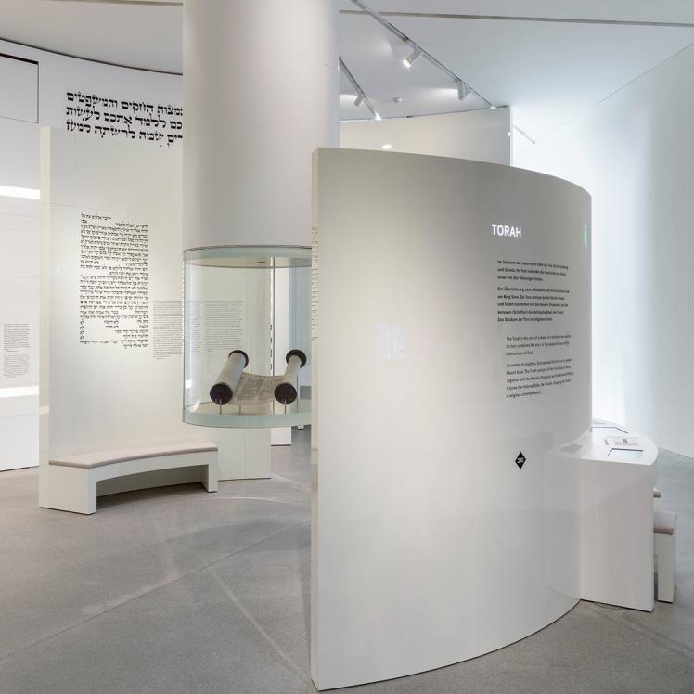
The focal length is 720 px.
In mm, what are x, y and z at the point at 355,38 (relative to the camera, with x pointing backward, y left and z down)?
(-6777, -83, -2916)

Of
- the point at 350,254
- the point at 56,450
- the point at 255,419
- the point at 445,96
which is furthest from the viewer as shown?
the point at 445,96

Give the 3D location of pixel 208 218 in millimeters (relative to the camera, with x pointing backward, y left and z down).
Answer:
(-3486, 675, -625)

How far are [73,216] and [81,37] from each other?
7.84 ft

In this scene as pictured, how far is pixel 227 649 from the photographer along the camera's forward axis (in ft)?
9.32

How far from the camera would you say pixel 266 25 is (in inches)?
135

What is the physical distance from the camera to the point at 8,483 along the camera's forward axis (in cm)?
588

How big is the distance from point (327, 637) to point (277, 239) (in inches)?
71.4

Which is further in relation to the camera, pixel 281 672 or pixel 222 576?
pixel 222 576

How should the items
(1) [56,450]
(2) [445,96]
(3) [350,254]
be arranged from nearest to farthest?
(3) [350,254]
(1) [56,450]
(2) [445,96]

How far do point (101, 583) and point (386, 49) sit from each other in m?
5.60

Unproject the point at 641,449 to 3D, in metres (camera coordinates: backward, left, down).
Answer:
(-3.50, -1.44, 0.50)

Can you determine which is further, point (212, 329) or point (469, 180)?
point (212, 329)

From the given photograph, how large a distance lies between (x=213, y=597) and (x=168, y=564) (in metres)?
0.59

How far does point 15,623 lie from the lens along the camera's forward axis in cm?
310

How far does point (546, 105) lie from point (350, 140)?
246 cm

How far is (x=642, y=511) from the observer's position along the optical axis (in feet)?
10.4

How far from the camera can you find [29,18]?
6184 mm

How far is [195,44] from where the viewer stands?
354 cm

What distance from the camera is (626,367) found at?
8102mm

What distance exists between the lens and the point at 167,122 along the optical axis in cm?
759

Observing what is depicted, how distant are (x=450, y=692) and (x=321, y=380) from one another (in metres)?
1.18
